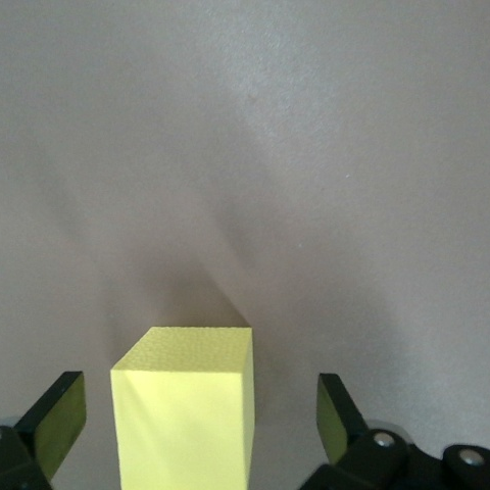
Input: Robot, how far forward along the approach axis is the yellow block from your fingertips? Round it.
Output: 1 cm
